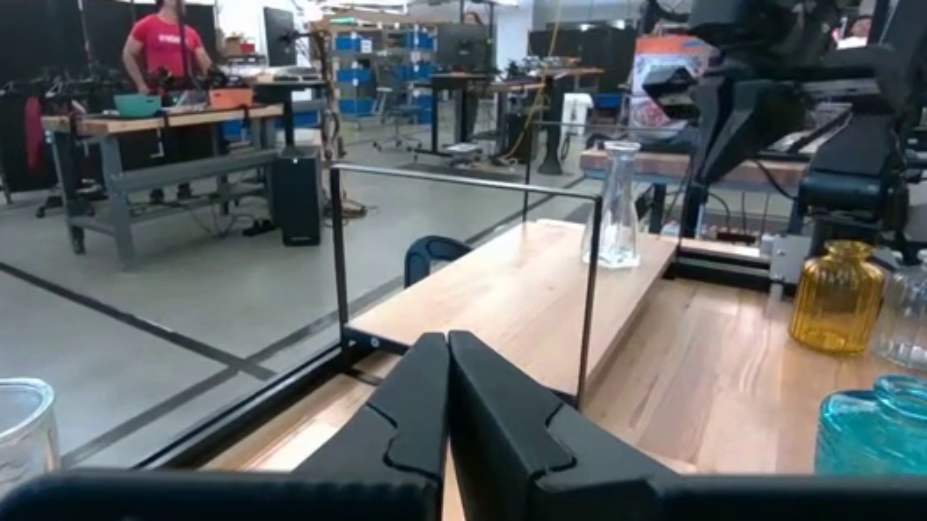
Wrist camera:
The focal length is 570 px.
> What's the distance between the gripper's fingertips and the blue vase, in m? Digits only.
0.302
